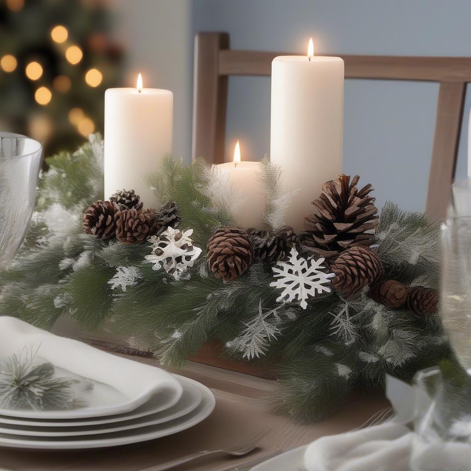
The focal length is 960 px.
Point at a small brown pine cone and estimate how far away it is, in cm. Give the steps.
Position in the image: (229, 253)
Edges: (225, 280), (233, 227)
Span in the image = sqrt((233 - 225)**2 + (280 - 227)**2) = 54 px
True span ~ 5.4 cm
Distance = focal length * true span / span in the image = 960 * 5.4 / 54 = 96.0 cm
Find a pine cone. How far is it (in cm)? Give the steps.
Position in the image: (340, 218)
Edges: (316, 252), (367, 184)
Span in the image = sqrt((367 - 316)**2 + (252 - 184)**2) = 85 px
True span ~ 8.7 cm
Distance = focal length * true span / span in the image = 960 * 8.7 / 85 = 98.3 cm
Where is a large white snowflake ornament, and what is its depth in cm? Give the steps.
Position in the image: (300, 278)
Edges: (270, 283), (334, 274)
Span in the image = sqrt((334 - 270)**2 + (283 - 274)**2) = 65 px
True span ~ 6.2 cm
Distance = focal length * true span / span in the image = 960 * 6.2 / 65 = 91.6 cm
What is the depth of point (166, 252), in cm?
99.2
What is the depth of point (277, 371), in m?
0.924
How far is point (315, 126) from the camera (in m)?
1.032
